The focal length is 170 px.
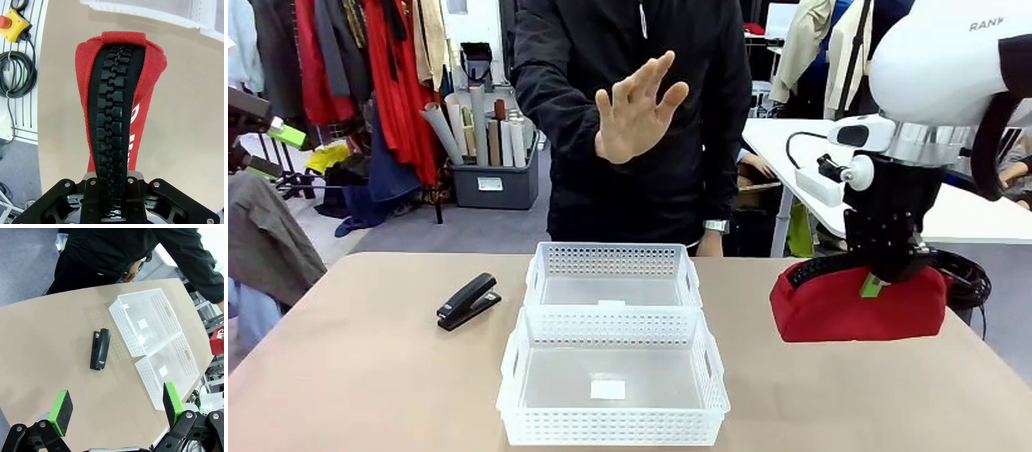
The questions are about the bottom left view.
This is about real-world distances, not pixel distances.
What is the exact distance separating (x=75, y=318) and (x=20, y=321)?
0.165m

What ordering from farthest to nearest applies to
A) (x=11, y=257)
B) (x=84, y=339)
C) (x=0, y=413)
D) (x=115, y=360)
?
(x=11, y=257) > (x=0, y=413) > (x=115, y=360) > (x=84, y=339)

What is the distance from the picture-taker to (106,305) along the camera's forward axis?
1.921ft

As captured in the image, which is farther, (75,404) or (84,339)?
(84,339)

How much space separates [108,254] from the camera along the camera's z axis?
0.575m

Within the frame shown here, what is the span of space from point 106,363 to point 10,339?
28.4 centimetres

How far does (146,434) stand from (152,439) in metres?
0.041

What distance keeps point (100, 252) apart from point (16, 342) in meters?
0.430

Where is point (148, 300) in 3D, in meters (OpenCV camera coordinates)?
(0.167, -0.178, 0.742)

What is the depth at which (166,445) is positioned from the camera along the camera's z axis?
0.072 metres

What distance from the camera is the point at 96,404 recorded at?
17.68 inches

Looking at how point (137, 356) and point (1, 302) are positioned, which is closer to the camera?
point (137, 356)

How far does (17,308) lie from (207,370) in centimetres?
314.7

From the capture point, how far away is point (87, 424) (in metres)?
0.413

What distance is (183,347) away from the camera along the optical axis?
0.709m

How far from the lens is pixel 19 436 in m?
0.078

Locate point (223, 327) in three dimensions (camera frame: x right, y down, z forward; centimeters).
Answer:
(58.5, -6.6, 75.5)

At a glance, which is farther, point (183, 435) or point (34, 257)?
point (34, 257)

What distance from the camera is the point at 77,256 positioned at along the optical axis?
0.602m

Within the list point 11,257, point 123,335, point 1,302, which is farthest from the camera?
point 11,257

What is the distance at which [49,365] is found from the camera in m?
0.407

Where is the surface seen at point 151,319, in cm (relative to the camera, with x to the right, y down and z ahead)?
(16.9, -8.6, 70.8)

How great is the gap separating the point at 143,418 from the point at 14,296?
1.356 metres
